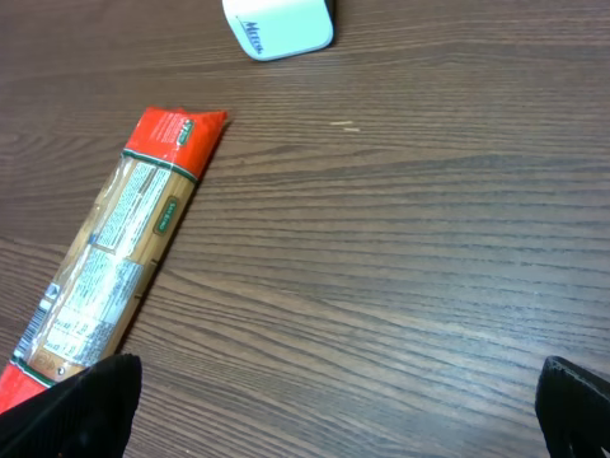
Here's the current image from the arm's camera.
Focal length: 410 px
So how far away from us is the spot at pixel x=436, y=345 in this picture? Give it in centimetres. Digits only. 24.5
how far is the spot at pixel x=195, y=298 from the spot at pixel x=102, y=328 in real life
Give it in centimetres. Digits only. 6.9
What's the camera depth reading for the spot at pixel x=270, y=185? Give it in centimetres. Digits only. 34.1
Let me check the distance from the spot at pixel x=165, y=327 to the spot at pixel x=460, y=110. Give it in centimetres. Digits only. 27.9
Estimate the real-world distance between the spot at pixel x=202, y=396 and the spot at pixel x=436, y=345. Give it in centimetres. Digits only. 16.5
